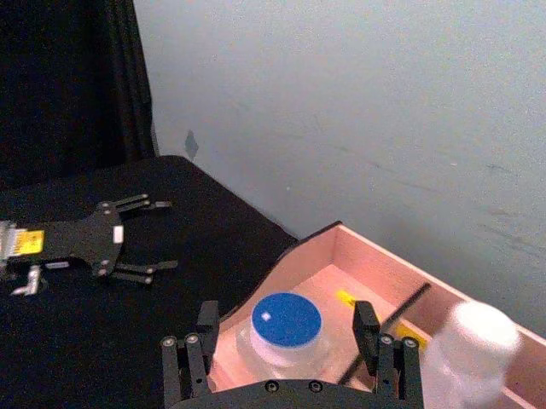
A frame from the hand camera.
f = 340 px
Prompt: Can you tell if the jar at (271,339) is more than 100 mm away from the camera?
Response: Yes.

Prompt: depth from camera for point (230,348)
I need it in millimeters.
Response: Around 289 mm.

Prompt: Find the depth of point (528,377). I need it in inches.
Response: The camera is 10.1 in from point (528,377).

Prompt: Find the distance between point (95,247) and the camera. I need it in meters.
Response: The depth is 0.324 m.

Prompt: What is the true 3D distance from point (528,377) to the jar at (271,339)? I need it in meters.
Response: I'd say 0.203 m.

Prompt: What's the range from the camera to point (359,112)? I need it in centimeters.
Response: Roughly 39.8 cm.

